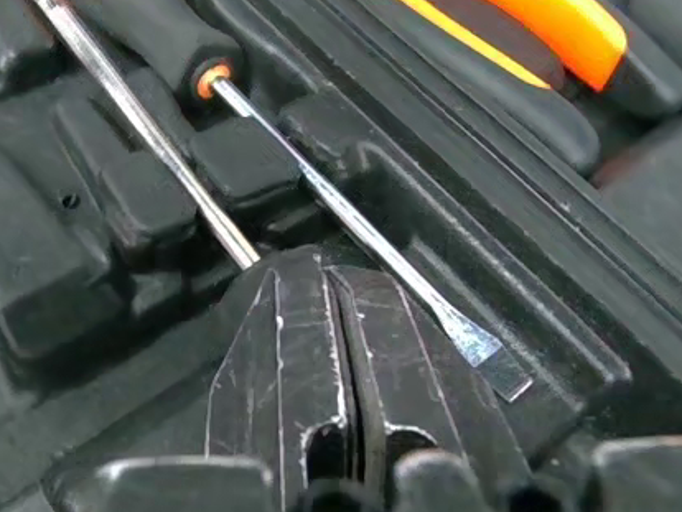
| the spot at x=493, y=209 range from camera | 0.129 m |
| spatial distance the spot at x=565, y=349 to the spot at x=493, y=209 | 0.030 m |
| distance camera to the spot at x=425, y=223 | 0.134 m |
